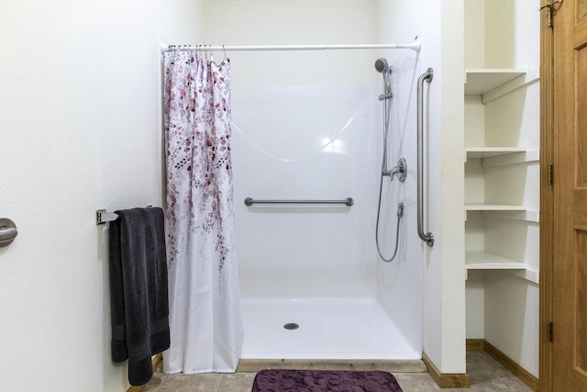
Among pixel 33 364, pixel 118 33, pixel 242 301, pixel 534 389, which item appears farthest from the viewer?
pixel 242 301

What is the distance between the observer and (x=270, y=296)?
105 inches

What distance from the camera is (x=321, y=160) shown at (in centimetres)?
263

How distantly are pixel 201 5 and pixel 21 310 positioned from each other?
255 cm

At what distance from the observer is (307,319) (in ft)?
7.54

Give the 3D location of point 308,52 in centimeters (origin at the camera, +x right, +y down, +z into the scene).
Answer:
(13, -121, 265)

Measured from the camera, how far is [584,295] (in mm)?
1257

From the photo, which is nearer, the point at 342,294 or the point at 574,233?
the point at 574,233

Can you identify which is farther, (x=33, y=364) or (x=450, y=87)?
(x=450, y=87)

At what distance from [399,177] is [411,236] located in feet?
1.34

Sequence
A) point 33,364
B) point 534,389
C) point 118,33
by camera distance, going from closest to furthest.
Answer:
point 33,364, point 118,33, point 534,389

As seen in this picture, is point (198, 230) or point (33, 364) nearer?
point (33, 364)

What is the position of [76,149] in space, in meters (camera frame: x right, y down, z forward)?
(-0.72, -0.15, 1.03)

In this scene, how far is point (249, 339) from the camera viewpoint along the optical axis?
76.8 inches

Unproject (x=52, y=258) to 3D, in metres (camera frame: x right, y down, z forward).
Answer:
(-0.72, 0.19, 0.94)

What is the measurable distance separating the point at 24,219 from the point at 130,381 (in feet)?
2.52

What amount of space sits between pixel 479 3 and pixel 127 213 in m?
2.30

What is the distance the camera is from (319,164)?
104 inches

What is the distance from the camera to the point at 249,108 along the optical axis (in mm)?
2619

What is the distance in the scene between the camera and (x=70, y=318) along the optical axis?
1.01m

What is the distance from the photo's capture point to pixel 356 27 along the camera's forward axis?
8.76ft

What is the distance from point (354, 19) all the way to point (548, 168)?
1.96m

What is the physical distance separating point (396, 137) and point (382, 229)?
741mm
